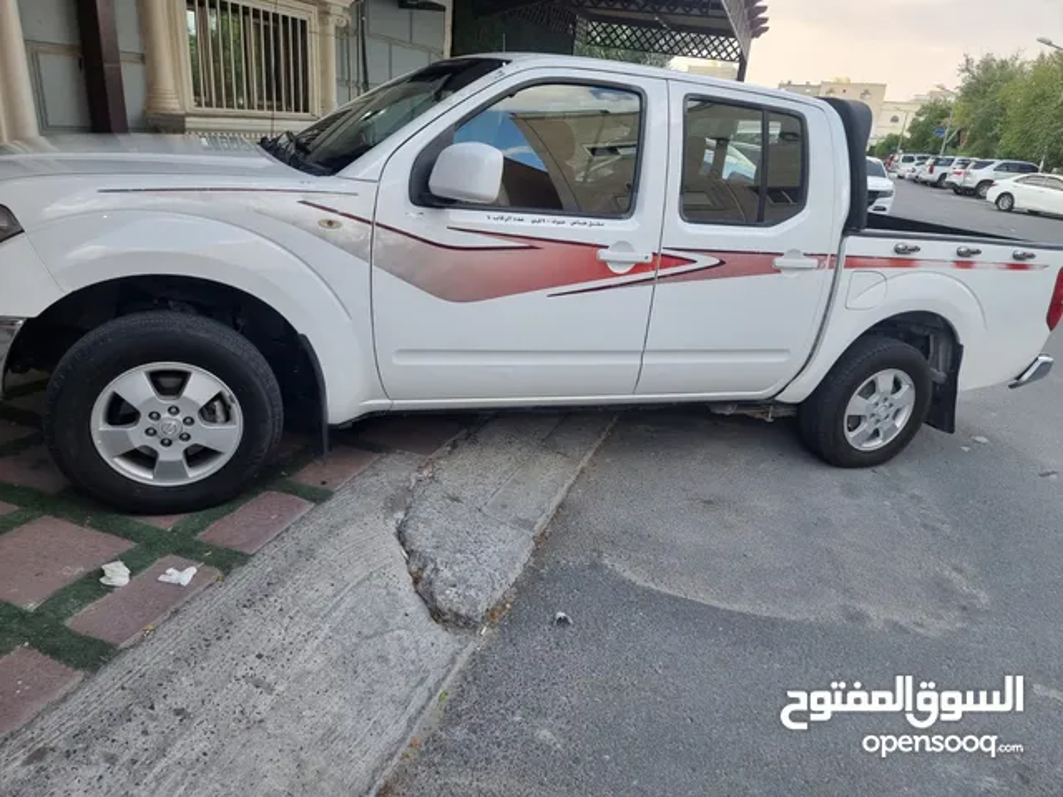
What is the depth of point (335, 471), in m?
3.748
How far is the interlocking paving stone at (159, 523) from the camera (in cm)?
314.8
